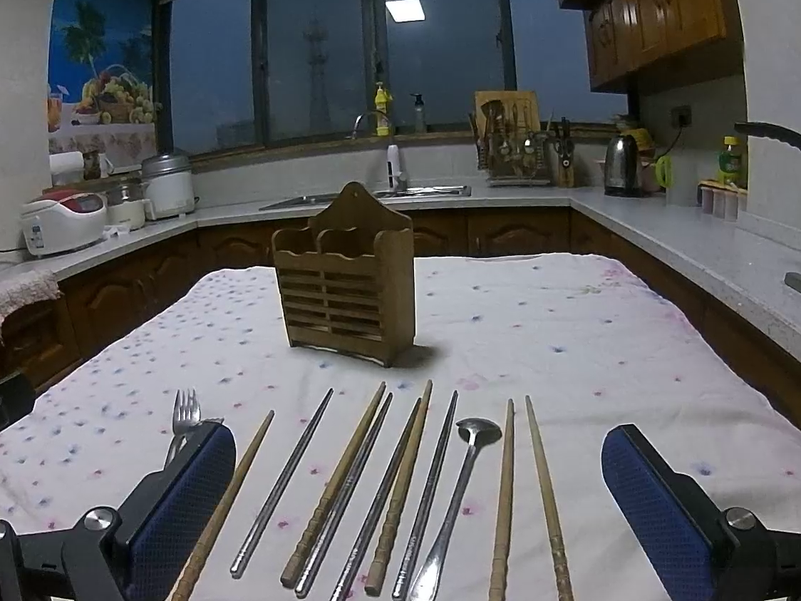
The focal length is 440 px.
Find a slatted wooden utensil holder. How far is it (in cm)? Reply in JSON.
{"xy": [345, 270], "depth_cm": 44.5}
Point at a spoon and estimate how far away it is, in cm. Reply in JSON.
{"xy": [477, 431], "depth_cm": 33.1}
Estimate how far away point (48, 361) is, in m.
0.86
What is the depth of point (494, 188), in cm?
180.6
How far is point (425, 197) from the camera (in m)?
1.58
